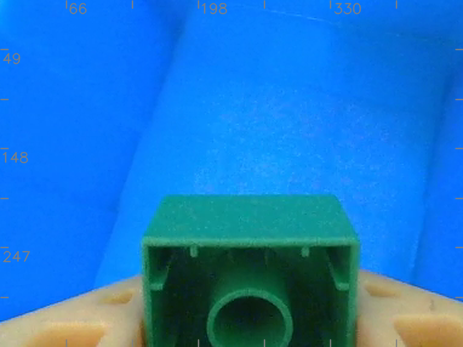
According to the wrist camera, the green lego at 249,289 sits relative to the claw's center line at nineteen millimetres up.
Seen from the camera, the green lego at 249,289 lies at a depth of sixty-nine millimetres.
